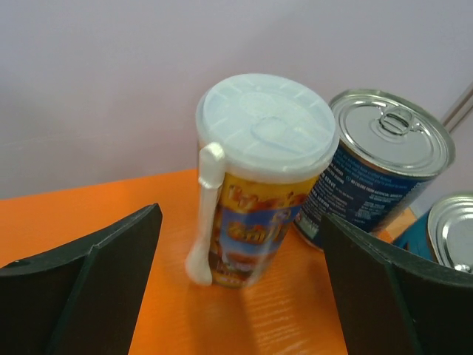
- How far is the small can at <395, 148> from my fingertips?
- 112 millimeters
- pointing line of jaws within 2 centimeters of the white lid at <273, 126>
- No
